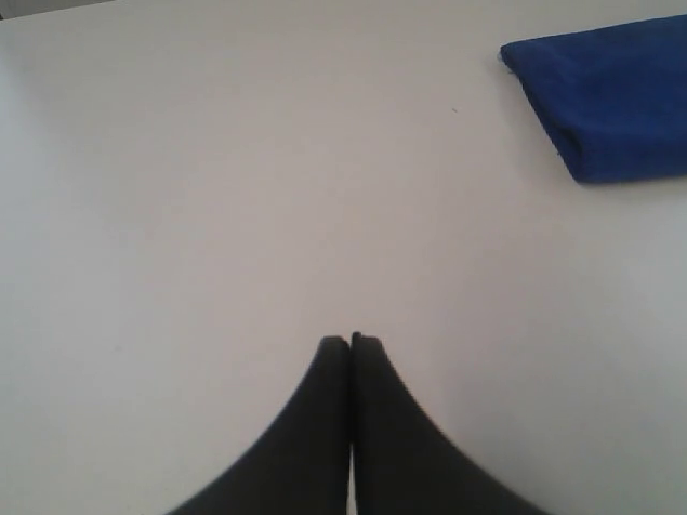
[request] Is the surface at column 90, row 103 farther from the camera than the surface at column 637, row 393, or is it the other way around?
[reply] the surface at column 90, row 103
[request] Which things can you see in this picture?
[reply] I can see a folded blue cloth, a pale table and the dark gripper at the bottom edge.
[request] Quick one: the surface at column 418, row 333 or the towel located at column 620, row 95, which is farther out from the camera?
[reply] the towel located at column 620, row 95
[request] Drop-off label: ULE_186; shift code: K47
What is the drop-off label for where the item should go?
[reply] The drop-off label is ULE_186.
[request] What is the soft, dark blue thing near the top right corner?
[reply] It looks like a folded piece of cloth, perhaps a towel.
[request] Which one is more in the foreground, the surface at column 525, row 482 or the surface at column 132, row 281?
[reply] the surface at column 525, row 482
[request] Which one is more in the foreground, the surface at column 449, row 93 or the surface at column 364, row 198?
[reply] the surface at column 364, row 198
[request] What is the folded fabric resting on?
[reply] It is resting on a pale, smooth tabletop.
